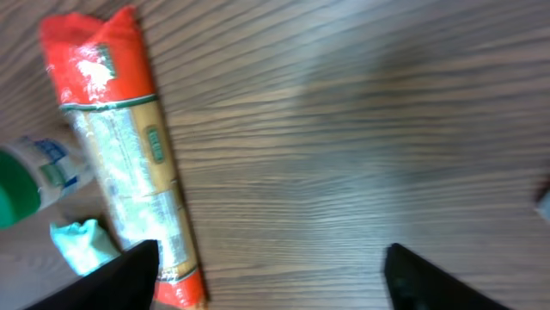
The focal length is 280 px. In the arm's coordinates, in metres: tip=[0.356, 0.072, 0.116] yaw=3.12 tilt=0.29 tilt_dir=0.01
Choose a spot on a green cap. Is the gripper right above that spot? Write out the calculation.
Green cap: at (20, 196)
Where the gripper would land: (322, 133)
Gap right in the picture ≈ -0.228 m
Gap up in the picture ≈ -0.055 m
Picture right, in the arm's axes = (cos(yaw), sin(yaw)) = (cos(3.12), sin(3.12)) = (-1.000, 0.022)
Picture up, in the arm's axes = (-sin(yaw), cos(yaw)) = (-0.022, -1.000)
Move = gap right × picture right + gap up × picture up = -0.228 × (-1.000, 0.022) + (-0.055) × (-0.022, -1.000) = (0.229, 0.050) m
Target = tip + move = (0.356, 0.072) + (0.229, 0.050) = (0.585, 0.122) m
Length of the move = √(0.229² + 0.050²) = 0.234 m
Lined up (within 0.02 m)? 0.234 ≥ 0.02, so no
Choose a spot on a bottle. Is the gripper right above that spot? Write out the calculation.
Bottle: at (46, 170)
Where the gripper would land: (322, 133)
Gap right in the picture ≈ -0.229 m
Gap up in the picture ≈ -0.045 m
Picture right, in the arm's axes = (cos(yaw), sin(yaw)) = (cos(3.12), sin(3.12)) = (-1.000, 0.022)
Picture up, in the arm's axes = (-sin(yaw), cos(yaw)) = (-0.022, -1.000)
Move = gap right × picture right + gap up × picture up = -0.229 × (-1.000, 0.022) + (-0.045) × (-0.022, -1.000) = (0.230, 0.040) m
Target = tip + move = (0.356, 0.072) + (0.230, 0.040) = (0.586, 0.112) m
Length of the move = √(0.230² + 0.040²) = 0.233 m
Lined up (within 0.02 m)? 0.233 ≥ 0.02, so no
